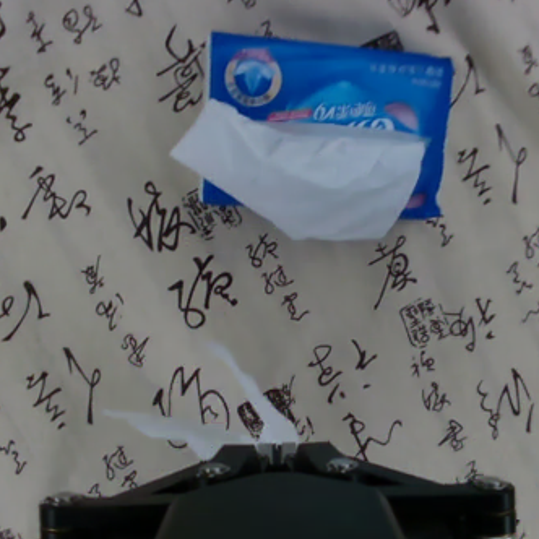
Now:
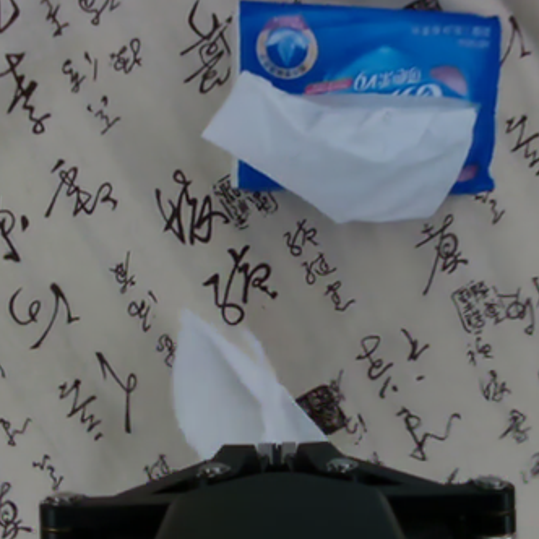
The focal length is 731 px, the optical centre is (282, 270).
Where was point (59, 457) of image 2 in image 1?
[23, 442]
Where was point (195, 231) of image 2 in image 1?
[163, 239]
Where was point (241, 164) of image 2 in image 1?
[205, 183]
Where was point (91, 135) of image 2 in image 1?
[69, 145]
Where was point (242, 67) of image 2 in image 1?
[211, 94]
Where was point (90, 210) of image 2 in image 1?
[64, 214]
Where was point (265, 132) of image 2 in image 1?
[227, 155]
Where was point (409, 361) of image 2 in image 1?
[357, 370]
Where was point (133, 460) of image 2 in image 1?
[93, 449]
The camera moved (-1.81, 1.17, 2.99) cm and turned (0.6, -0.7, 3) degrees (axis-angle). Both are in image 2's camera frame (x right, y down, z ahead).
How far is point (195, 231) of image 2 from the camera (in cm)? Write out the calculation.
Same point in image 1: (163, 239)
Lens distortion: small
Corrected for the turn = (163, 239) rotated by (-0.6, 0.7, -3) degrees = (171, 253)
Shift in x = 171 - 195 = -24 px
Pixels from centre = 171 - 282 = -111 px
Depth = (focal length * move right - pixels from centre * move ahead) / shift = (731 * (-1.81) - (-111) * 2.99) / (-24) = (-1323.11 - (-331.89)) / (-24) = -991.22 / (-24) = 41.3 cm
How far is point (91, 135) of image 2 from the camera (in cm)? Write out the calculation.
Same point in image 1: (69, 145)
Lens distortion: small
Corrected for the turn = (69, 145) rotated by (-0.6, 0.7, -3) degrees = (73, 164)
Shift in y = 164 - 135 = 29 px
Pixels from centre = 164 - 270 = -106 px
Depth = (focal length * move down - pixels from centre * move ahead) / shift = (731 * 1.17 - (-106) * 2.99) / 29 = (855.27 - (-316.94)) / 29 = 1172.21 / 29 = 40.4 cm
